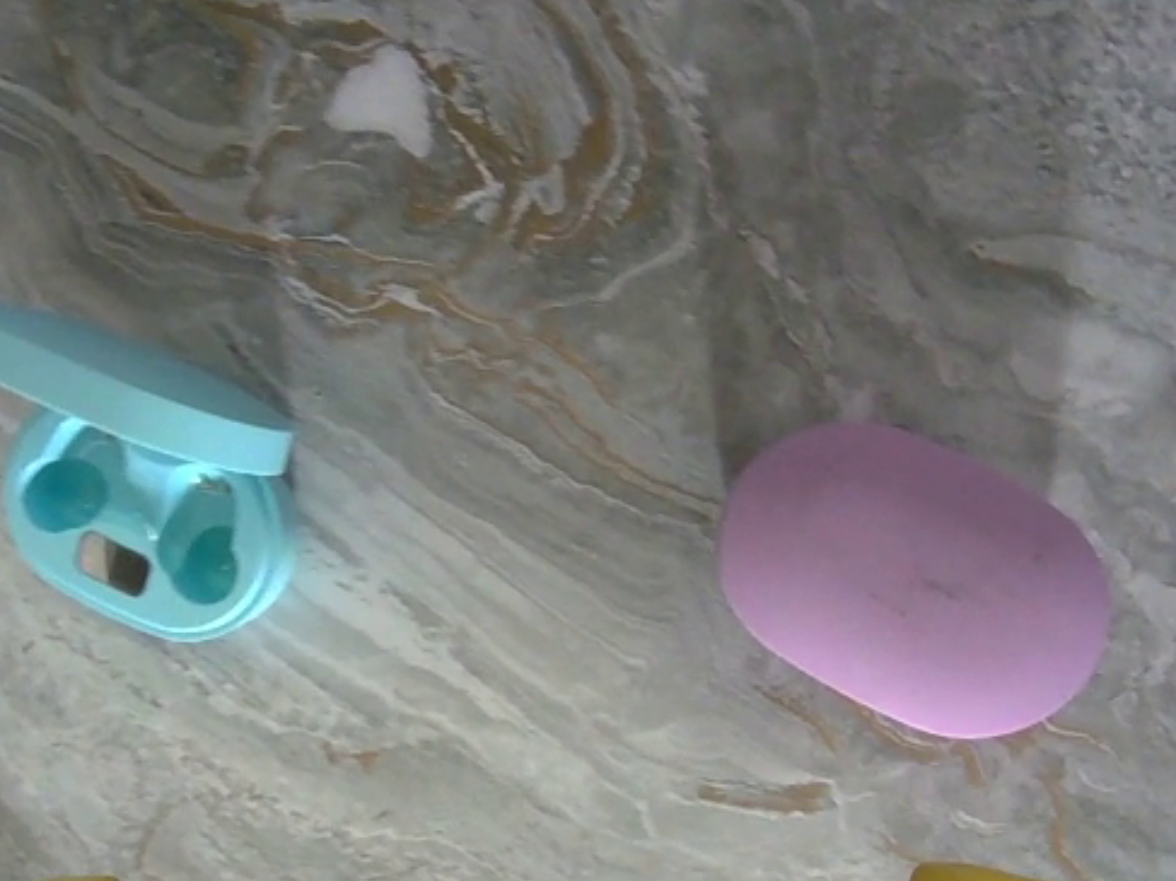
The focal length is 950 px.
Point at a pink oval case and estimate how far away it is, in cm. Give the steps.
Pixel: (894, 566)
Edges: (735, 489), (1093, 669)
Size in pixels = √((1093 − 735)² + (669 − 489)²) = 401 px
Real size ≈ 5.9 cm
Distance = focal length × real size ÷ size in pixels = 950 × 5.9 ÷ 401 = 14.0 cm
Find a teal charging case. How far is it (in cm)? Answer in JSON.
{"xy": [143, 488], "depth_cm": 17.6}
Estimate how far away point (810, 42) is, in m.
0.162
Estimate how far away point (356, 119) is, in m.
0.179
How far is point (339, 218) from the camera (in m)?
0.181
